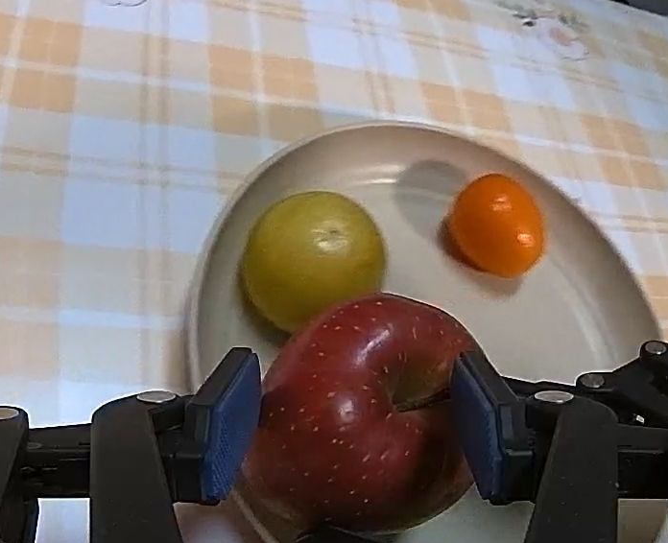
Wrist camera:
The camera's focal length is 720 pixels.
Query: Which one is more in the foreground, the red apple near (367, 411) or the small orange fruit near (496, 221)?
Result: red apple
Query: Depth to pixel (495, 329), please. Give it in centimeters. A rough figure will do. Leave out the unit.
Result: 28
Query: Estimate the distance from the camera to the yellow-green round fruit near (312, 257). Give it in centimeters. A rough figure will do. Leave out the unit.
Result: 22
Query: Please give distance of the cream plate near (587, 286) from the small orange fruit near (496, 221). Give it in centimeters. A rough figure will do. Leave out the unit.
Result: 6
